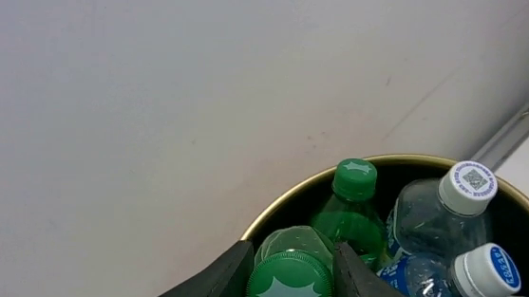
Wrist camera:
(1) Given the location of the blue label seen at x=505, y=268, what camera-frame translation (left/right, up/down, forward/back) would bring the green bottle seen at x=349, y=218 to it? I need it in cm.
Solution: 7.5 cm right, 2.3 cm down, 7.9 cm back.
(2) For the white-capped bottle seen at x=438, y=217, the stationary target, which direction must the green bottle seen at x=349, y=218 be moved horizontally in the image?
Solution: Right.
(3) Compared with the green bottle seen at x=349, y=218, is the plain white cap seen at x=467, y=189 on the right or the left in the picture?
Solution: Right.
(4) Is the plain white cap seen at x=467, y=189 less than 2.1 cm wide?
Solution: No.
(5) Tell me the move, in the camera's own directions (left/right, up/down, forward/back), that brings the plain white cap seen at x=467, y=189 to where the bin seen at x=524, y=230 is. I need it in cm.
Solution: 4.0 cm right, 2.5 cm down, 1.2 cm forward.
